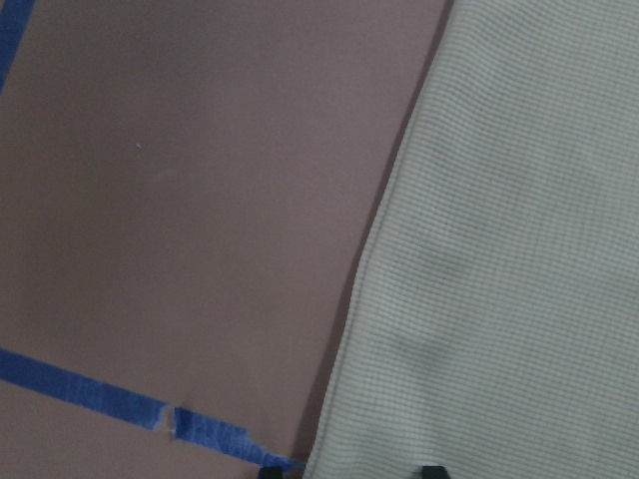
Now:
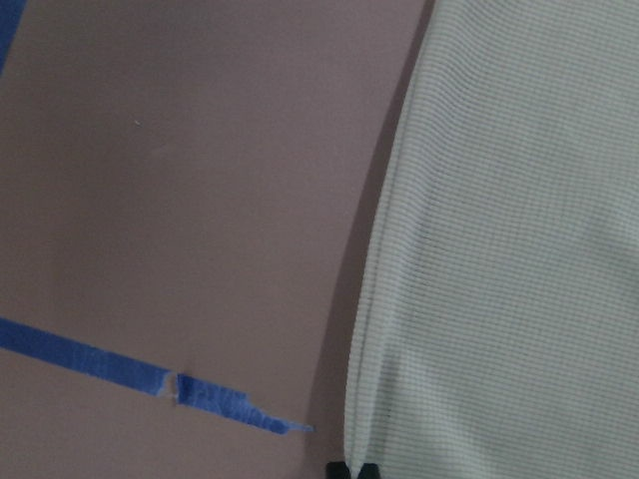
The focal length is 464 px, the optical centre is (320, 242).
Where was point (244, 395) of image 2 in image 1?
[244, 431]
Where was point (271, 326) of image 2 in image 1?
[273, 358]
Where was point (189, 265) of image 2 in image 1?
[188, 294]
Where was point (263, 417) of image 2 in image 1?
[263, 454]
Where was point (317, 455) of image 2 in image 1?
out of view
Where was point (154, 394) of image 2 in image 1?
[150, 428]
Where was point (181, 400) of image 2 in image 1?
[178, 435]
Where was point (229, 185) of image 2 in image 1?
[231, 209]
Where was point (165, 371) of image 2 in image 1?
[162, 404]
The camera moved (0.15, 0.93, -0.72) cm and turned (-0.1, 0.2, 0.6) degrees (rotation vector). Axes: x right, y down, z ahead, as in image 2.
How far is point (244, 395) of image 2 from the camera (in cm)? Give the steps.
In image 1: (244, 431)
Lens distortion: small
Corrected for the turn = (244, 431) rotated by (0.1, -0.2, -0.6) degrees = (244, 431)
Disparity in y = 431 - 395 = 36 px
Pixels from centre = 431 - 242 = 189 px
Depth = (focal length * move down - pixels from centre * move ahead) / disparity = (464 * 0.93 - 189 * (-0.72)) / 36 = (431.52 - (-136.08)) / 36 = 567.6 / 36 = 15.8 cm
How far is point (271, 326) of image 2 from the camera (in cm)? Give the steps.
In image 1: (273, 358)
Lens distortion: small
Corrected for the turn = (273, 358) rotated by (0.1, -0.2, -0.6) degrees = (273, 358)
Disparity in y = 358 - 326 = 32 px
Pixels from centre = 358 - 242 = 116 px
Depth = (focal length * move down - pixels from centre * move ahead) / disparity = (464 * 0.93 - 116 * (-0.72)) / 32 = (431.52 - (-83.52)) / 32 = 515.04 / 32 = 16.1 cm
